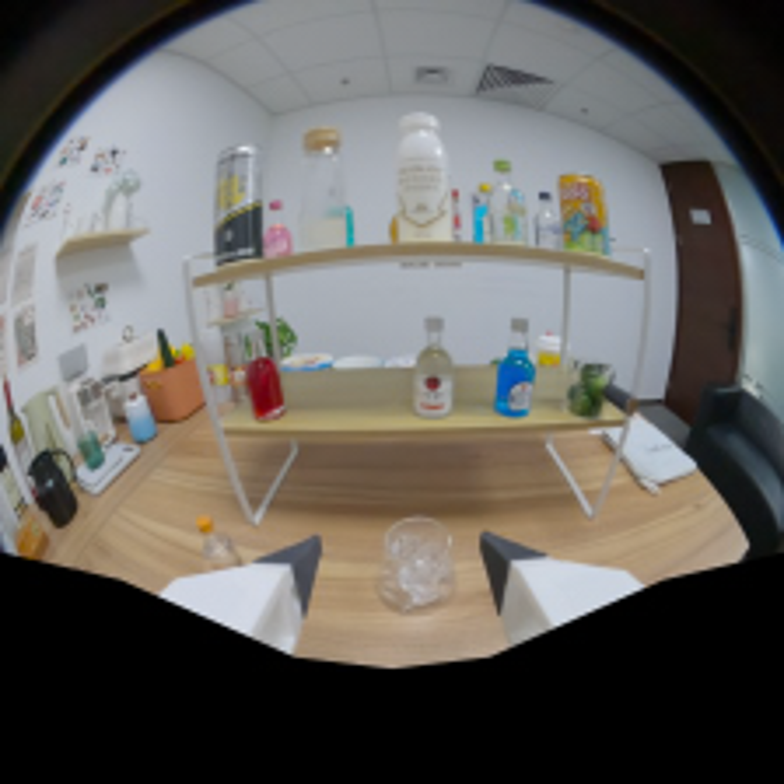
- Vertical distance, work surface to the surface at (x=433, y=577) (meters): 0.053
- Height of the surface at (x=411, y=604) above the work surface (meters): 0.016
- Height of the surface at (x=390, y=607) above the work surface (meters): 0.000
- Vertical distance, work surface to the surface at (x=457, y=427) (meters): 0.160
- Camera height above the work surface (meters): 0.303
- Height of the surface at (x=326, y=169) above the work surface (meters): 0.418
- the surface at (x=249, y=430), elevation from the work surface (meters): 0.157
